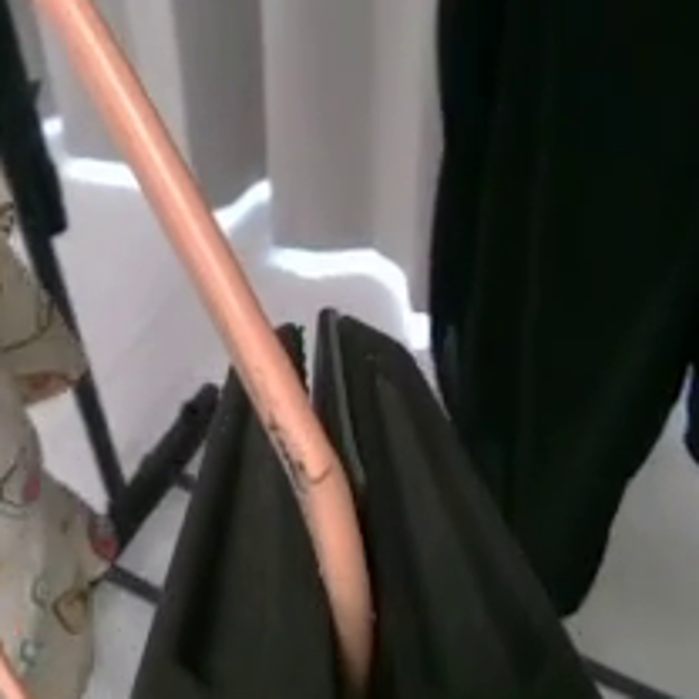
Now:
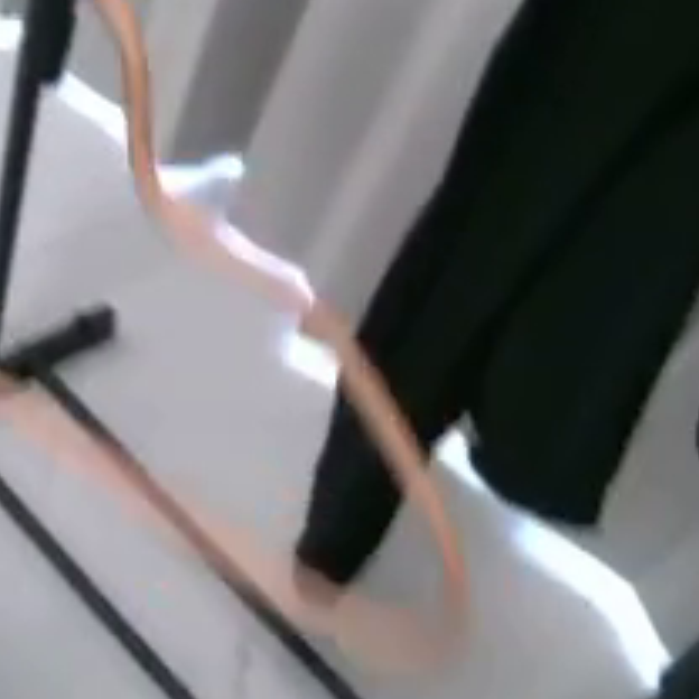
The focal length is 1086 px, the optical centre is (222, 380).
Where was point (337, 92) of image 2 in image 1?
[331, 81]
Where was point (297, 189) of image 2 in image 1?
[334, 183]
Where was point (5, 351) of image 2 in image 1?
[131, 475]
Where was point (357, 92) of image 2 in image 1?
[350, 72]
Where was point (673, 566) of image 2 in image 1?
out of view
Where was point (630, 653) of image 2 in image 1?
out of view
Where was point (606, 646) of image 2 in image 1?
out of view
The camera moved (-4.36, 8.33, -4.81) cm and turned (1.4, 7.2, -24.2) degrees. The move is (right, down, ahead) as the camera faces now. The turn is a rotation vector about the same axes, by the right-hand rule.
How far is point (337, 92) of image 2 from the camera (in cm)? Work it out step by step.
In image 1: (331, 81)
Lens distortion: small
Corrected for the turn = (331, 81) rotated by (-1.4, -7.2, 24.2) degrees = (303, 153)
Parallax in y = 153 - 92 = 61 px
Pixels from centre = 153 - 380 = -227 px
Depth = (focal length * move down - pixels from centre * move ahead) / parallax = (1086 * 8.33 - (-227) * (-4.81)) / 61 = (9046.38 - 1091.87) / 61 = 7954.51 / 61 = 130.4 cm
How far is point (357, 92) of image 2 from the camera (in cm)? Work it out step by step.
In image 1: (350, 72)
Lens distortion: small
Corrected for the turn = (350, 72) rotated by (-1.4, -7.2, 24.2) degrees = (324, 153)
Parallax in y = 153 - 92 = 61 px
Pixels from centre = 153 - 380 = -227 px
Depth = (focal length * move down - pixels from centre * move ahead) / parallax = (1086 * 8.33 - (-227) * (-4.81)) / 61 = (9046.38 - 1091.87) / 61 = 7954.51 / 61 = 130.4 cm
